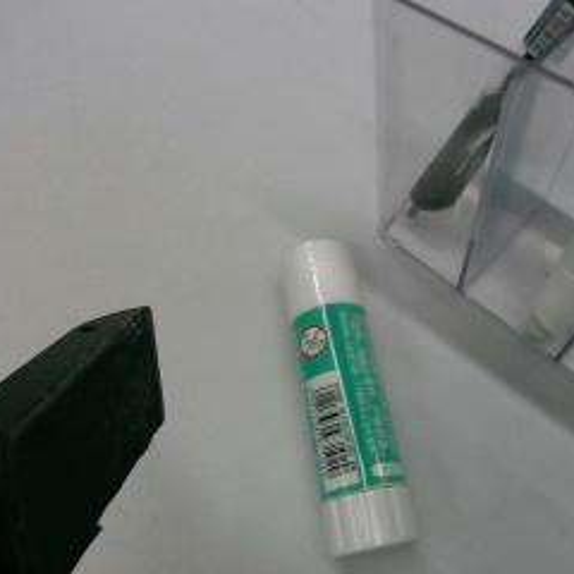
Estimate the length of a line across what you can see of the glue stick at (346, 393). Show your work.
True size ~ 2.3 cm
Edge pixels: (306, 402), (381, 387)
Size in pixels = sqrt((381 - 306)**2 + (402 - 387)**2) = 76 px
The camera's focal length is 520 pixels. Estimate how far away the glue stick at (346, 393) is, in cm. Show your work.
Distance = focal length * true size / size in pixels = 520 * 2.3 / 76 = 15.7 cm
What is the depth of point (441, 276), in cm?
19.8
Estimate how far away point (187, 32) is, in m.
0.277
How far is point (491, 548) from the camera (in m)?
0.153
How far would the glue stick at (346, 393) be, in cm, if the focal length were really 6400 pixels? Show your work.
Distance = focal length * true size / size in pixels = 6400 * 2.3 / 76 = 193.7 cm
